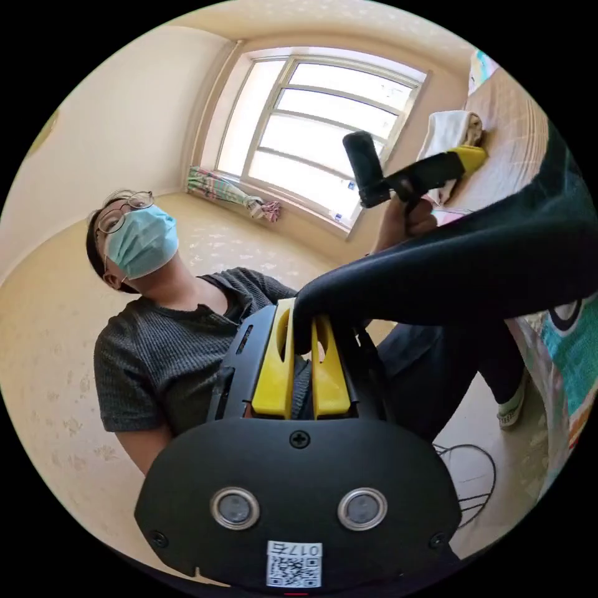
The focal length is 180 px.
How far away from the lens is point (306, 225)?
1684 mm

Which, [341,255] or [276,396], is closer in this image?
[276,396]

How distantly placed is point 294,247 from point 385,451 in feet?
5.852

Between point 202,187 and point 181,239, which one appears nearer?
point 181,239

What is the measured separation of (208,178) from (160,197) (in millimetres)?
697

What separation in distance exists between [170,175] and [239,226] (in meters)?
1.390

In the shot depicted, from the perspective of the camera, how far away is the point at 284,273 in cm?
138.9

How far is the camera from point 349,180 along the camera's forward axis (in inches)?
53.93

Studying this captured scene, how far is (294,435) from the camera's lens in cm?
4.6

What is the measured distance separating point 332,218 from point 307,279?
717 mm

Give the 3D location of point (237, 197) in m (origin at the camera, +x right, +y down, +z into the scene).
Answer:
(-0.677, -1.159, 1.606)

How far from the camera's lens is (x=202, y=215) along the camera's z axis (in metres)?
1.540

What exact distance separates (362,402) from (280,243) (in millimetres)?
1729

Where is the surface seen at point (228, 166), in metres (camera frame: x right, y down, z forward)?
(-0.927, -1.811, 1.751)

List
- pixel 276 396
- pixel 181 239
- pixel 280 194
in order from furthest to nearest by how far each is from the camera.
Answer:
pixel 280 194 → pixel 181 239 → pixel 276 396

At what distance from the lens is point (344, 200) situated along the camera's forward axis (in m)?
1.492

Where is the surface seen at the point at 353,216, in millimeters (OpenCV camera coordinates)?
(496, -840, 1481)

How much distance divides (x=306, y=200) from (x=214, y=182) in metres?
1.101

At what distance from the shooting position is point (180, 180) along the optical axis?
1708mm

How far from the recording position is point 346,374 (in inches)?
2.78

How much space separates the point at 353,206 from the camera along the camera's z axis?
4.892ft

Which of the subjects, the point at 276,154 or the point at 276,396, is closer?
the point at 276,396

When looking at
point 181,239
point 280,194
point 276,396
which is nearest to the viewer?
point 276,396
